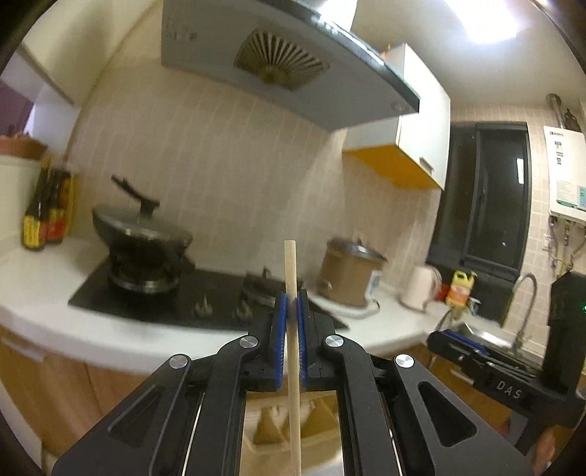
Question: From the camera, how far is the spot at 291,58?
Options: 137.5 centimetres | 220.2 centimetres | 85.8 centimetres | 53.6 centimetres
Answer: 53.6 centimetres

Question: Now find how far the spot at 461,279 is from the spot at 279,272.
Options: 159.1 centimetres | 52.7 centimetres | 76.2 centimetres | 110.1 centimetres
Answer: 110.1 centimetres

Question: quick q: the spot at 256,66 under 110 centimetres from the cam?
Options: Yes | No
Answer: Yes

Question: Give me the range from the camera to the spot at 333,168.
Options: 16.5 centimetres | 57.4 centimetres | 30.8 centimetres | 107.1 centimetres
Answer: 107.1 centimetres

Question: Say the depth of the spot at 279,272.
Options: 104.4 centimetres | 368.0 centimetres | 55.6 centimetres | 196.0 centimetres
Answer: 104.4 centimetres

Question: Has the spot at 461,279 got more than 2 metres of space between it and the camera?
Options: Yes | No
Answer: No

